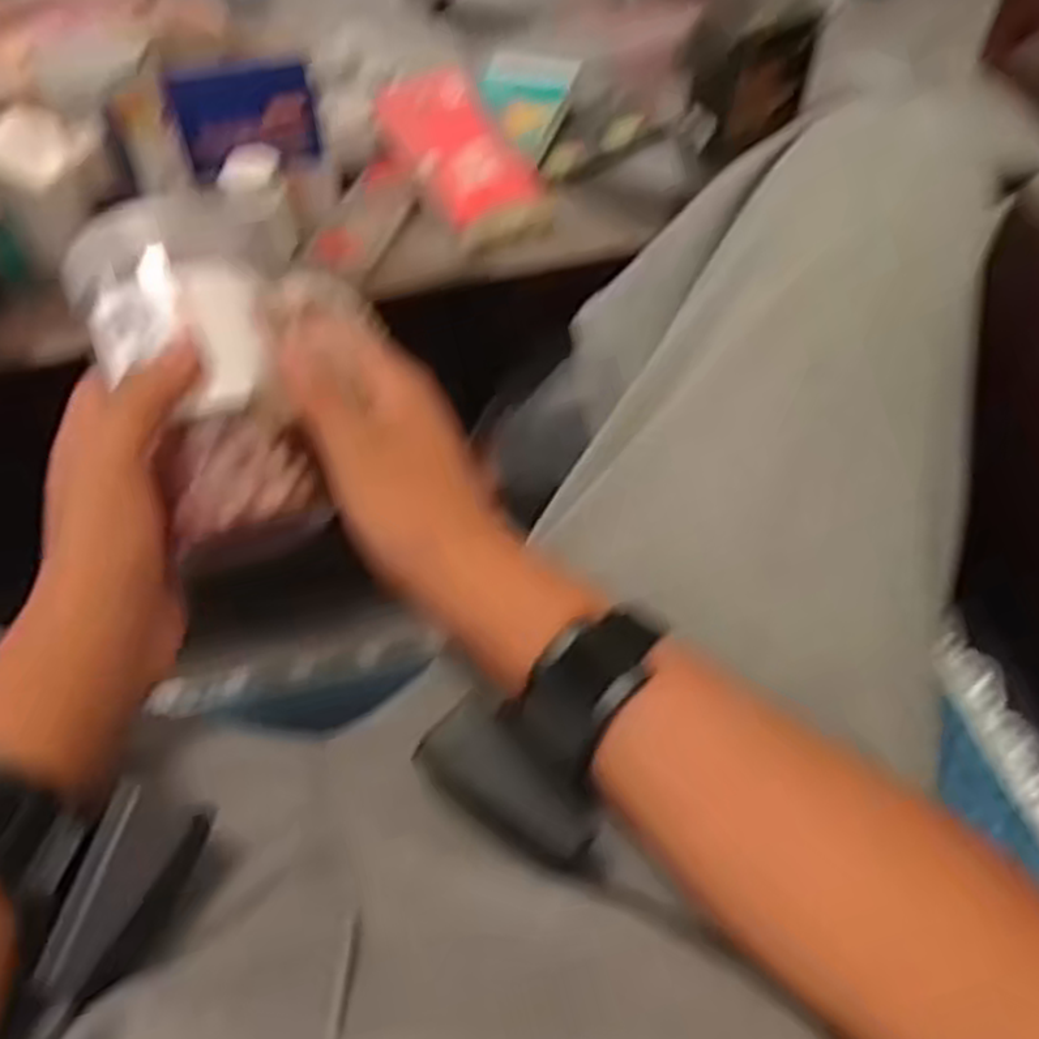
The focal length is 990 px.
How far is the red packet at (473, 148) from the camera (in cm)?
75.2
